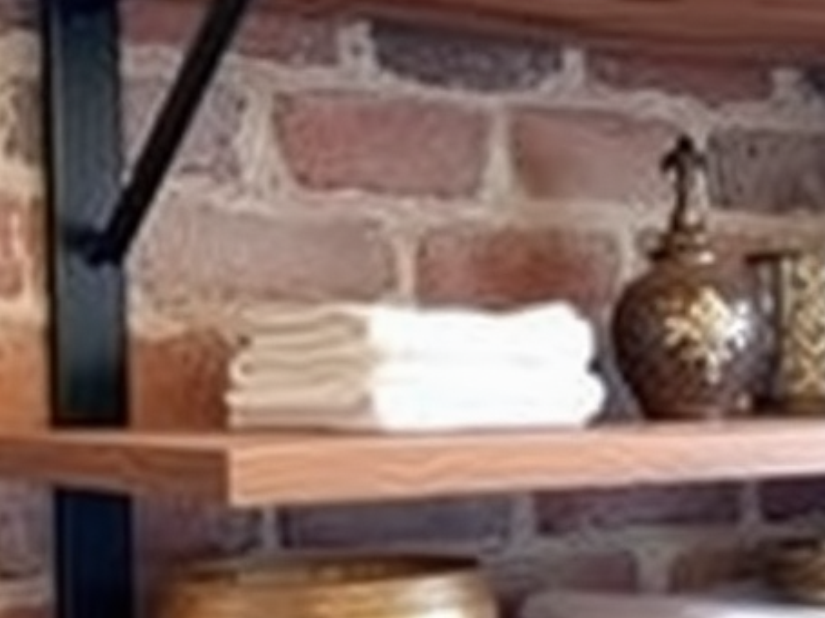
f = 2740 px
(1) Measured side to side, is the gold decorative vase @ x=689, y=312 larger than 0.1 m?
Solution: No
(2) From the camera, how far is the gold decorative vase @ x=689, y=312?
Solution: Roughly 1.38 m from the viewpoint.
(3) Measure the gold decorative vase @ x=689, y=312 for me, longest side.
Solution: That's around 0.14 m.
